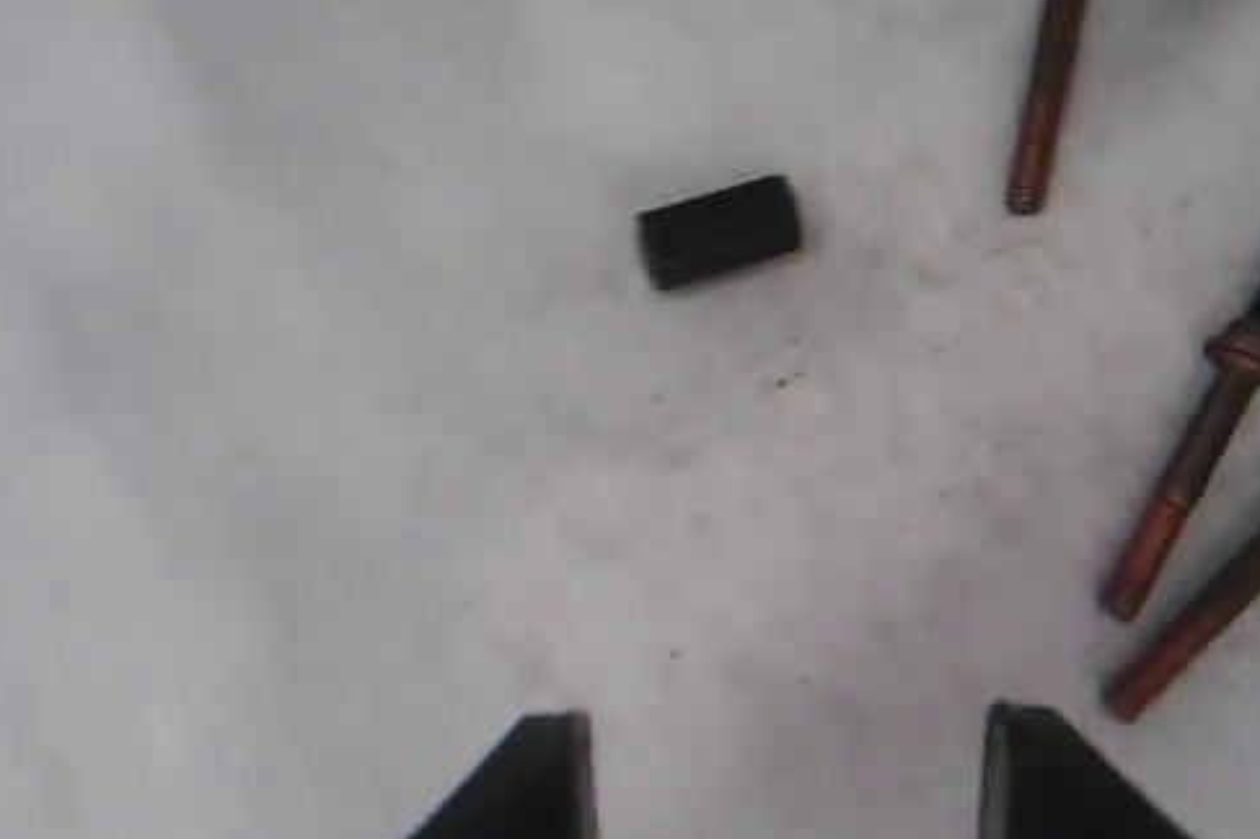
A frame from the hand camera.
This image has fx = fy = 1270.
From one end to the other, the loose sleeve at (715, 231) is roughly 4 cm.
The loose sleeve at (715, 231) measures 2 cm across.
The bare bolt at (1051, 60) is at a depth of 30 cm.
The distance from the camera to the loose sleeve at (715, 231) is 27 cm.
